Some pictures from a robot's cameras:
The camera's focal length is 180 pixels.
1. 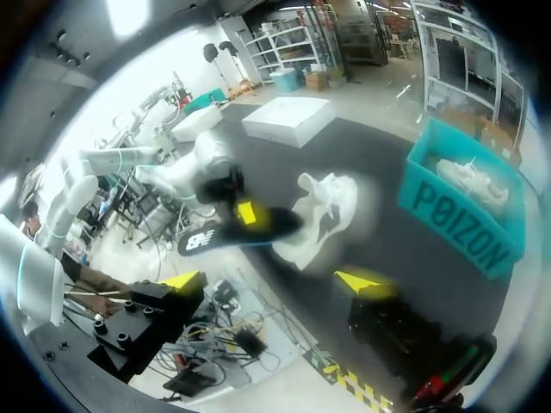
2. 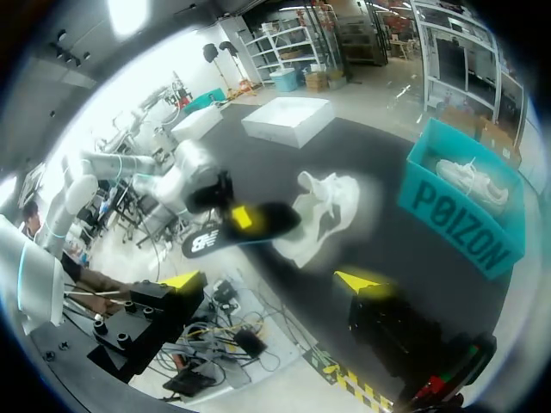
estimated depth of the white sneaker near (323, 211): 0.39 meters
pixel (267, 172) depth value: 0.69 meters
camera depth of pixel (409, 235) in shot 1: 0.35 meters
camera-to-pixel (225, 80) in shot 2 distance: 3.88 meters
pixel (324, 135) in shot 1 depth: 0.71 meters
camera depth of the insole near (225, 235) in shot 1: 0.32 meters
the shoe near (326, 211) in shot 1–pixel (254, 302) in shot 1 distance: 0.90 meters
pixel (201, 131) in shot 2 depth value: 1.24 meters
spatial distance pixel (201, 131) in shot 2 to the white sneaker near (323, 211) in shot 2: 1.23 meters
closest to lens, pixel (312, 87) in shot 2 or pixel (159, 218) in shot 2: pixel (159, 218) in shot 2
